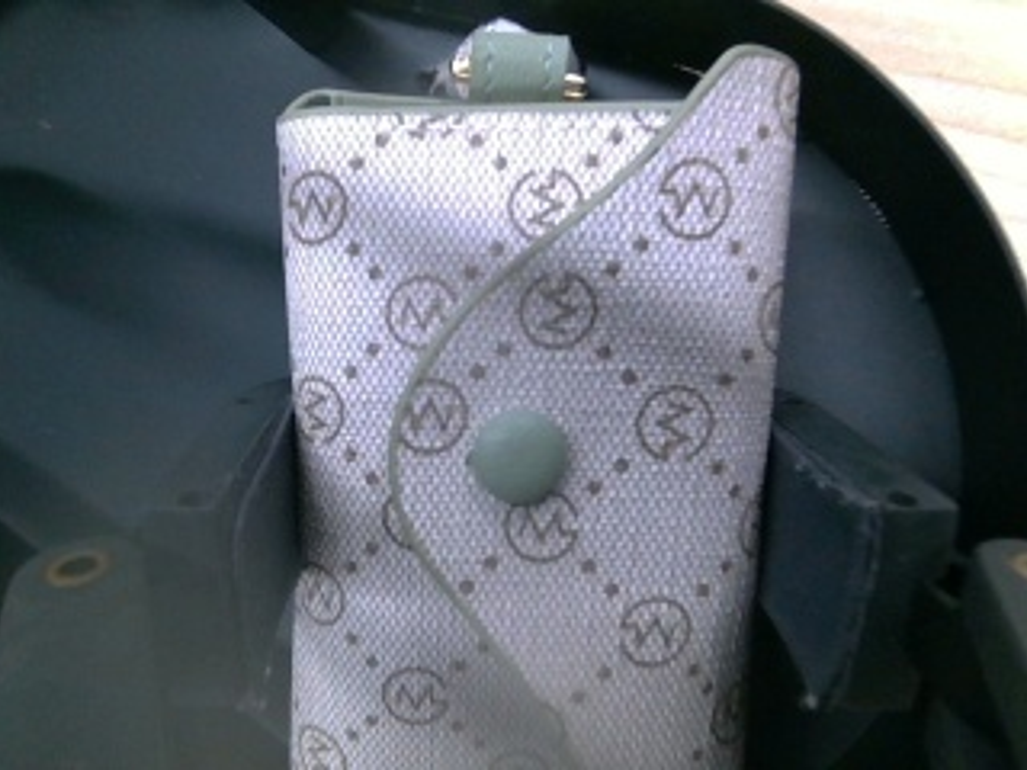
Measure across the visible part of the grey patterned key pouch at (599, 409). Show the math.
Actual span ≈ 5.2 cm
Edge pixels: (296, 409), (768, 409)
Span in the image = 768 − 296 = 472 px
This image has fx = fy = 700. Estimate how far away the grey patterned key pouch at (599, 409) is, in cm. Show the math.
Depth = focal length × actual span / span in the image = 700 × 5.2 / 472 = 7.7 cm
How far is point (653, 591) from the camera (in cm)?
7.7
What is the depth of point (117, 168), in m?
0.172
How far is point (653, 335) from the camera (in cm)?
7.2
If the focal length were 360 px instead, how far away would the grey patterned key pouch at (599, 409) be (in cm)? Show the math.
Depth = focal length × actual span / span in the image = 360 × 5.2 / 472 = 4.0 cm
